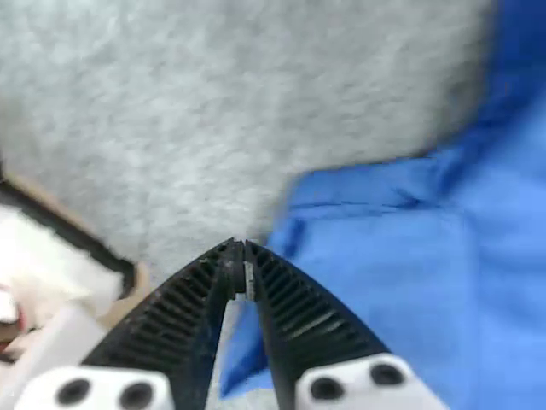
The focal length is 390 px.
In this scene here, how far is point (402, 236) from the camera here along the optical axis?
0.135m

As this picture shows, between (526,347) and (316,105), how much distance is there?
0.126 meters

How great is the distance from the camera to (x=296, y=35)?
10.5cm

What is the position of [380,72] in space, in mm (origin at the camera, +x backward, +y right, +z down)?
(-108, 31, -35)

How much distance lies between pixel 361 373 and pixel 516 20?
0.303 ft

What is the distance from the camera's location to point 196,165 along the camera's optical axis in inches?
5.07

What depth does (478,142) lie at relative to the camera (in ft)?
0.368

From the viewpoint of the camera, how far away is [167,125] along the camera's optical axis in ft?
0.400

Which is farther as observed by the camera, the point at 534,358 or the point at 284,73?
the point at 534,358

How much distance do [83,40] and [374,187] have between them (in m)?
0.097

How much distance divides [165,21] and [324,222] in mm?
78

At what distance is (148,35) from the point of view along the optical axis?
0.108 metres

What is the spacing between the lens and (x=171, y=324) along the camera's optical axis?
9.3cm

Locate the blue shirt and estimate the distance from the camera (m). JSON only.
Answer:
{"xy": [426, 282], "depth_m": 0.143}

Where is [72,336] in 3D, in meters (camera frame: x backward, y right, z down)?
(-0.134, -0.068, 0.047)

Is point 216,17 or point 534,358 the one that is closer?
point 216,17

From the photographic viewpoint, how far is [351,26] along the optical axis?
0.103 m

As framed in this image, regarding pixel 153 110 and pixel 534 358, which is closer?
pixel 153 110
